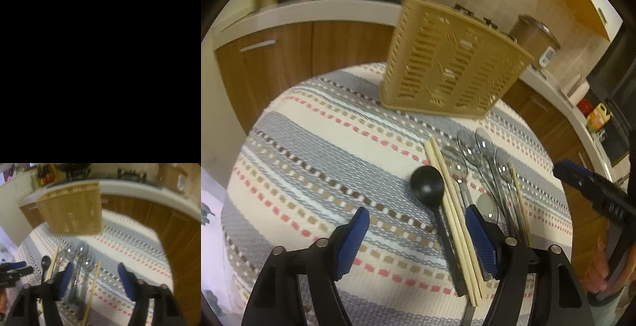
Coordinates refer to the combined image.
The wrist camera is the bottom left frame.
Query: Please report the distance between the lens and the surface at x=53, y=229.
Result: Roughly 0.267 metres
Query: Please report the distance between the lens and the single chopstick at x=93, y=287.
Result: Roughly 0.178 metres
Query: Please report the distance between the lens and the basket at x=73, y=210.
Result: Roughly 0.200 metres
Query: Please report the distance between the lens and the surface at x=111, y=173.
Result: Roughly 0.550 metres
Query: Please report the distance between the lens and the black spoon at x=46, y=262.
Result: Roughly 0.201 metres
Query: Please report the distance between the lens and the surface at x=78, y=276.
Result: Roughly 0.195 metres
